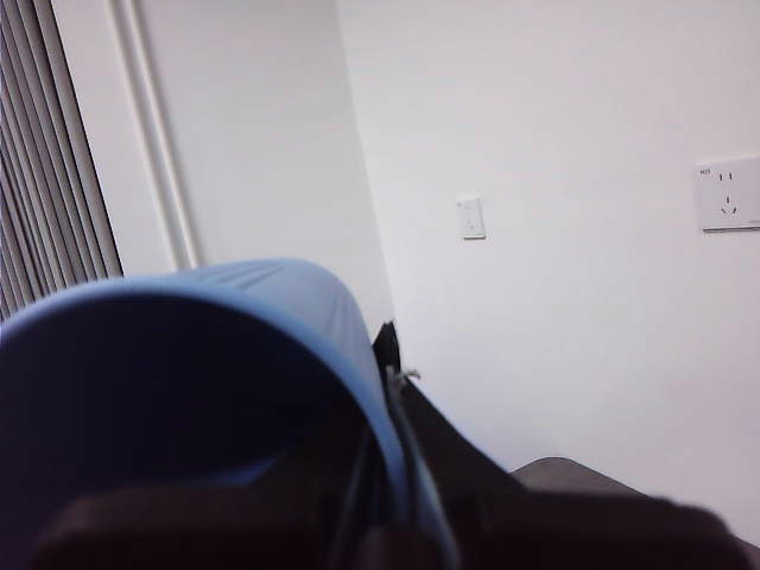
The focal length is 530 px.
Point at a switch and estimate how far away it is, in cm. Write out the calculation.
Location: (470, 217)
Opposite edges: (468, 196), (473, 238)
Size in the image = √((473 - 468)² + (238 - 196)²) = 42 px
True size ≈ 8.9 cm
Depth = focal length × true size / size in the image = 530 × 8.9 / 42 = 112.3 cm
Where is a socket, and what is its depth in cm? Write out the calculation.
Location: (727, 195)
Opposite edges: (726, 159), (726, 232)
Size in the image = 232 - 159 = 73 px
True size ≈ 9.1 cm
Depth = focal length × true size / size in the image = 530 × 9.1 / 73 = 66.1 cm
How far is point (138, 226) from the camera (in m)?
1.315
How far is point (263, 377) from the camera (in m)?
0.196
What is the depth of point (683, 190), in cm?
73.7
